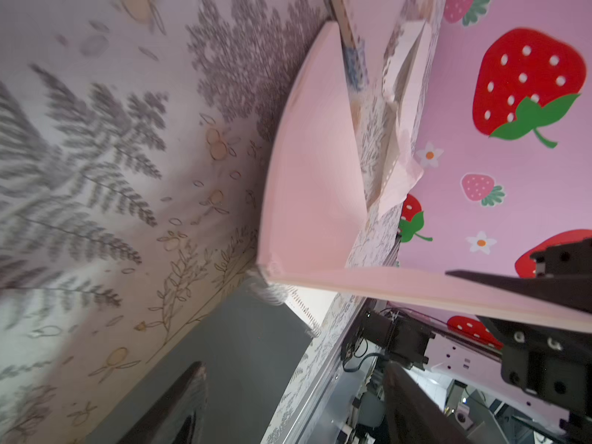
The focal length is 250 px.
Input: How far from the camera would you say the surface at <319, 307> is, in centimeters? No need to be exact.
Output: 30cm
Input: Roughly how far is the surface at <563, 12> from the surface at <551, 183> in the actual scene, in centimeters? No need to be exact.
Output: 28cm
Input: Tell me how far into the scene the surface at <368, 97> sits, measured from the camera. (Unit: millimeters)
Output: 268mm
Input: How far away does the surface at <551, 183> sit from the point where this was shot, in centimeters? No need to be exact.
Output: 50cm
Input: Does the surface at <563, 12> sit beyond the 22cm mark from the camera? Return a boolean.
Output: true
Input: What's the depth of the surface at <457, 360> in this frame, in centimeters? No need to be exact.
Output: 44cm
